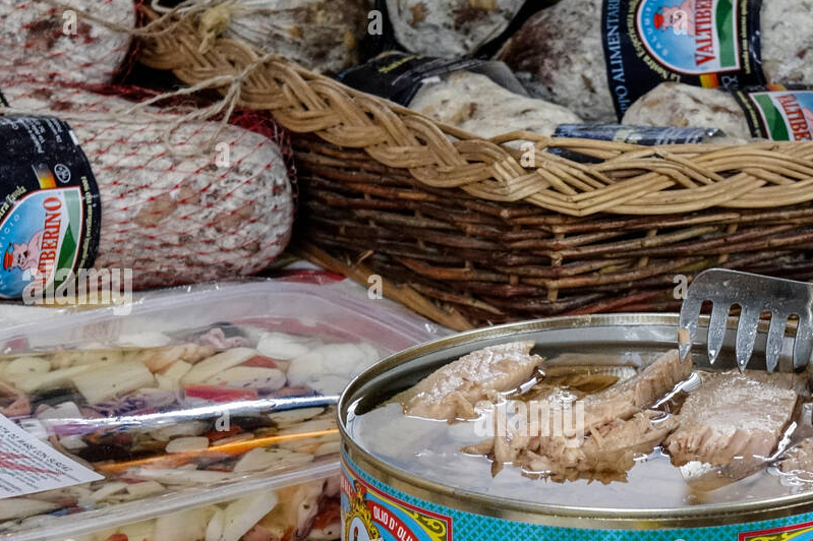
### Can you estimate how far the white-mould salami at (487,106) is from the salami label band at (18,204)? Write numbers in words.
Twenty-three centimetres.

### From this vantage point, how far off is the salami label band at (18,204)? Write numbers in words.
One hundred centimetres.

### How far does the white-mould salami at (487,106) lie from the point of view of this shot? Write numbers in words.
One hundred five centimetres.

